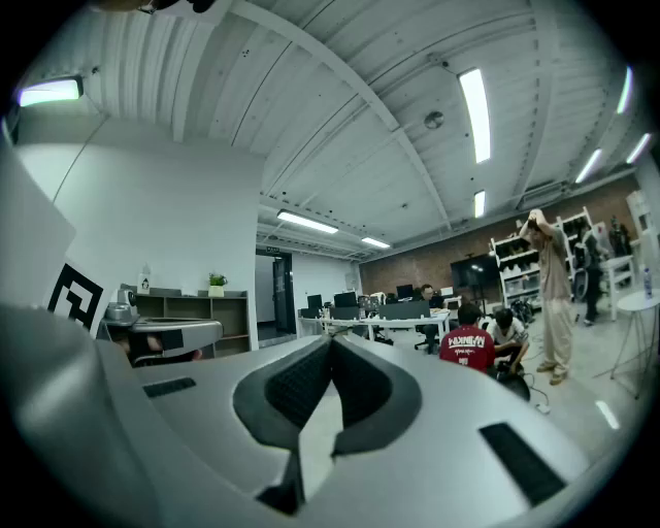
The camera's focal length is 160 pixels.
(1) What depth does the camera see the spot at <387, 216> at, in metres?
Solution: About 3.203 m from the camera.
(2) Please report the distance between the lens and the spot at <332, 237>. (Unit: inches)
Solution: The depth is 158.1 in.
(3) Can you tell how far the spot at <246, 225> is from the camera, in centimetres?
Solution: Roughly 126.3 cm.
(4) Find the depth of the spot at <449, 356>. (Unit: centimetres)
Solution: Roughly 89.6 cm.
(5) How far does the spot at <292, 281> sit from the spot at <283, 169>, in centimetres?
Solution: It's about 303.1 cm.
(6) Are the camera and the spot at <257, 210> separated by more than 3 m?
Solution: No.
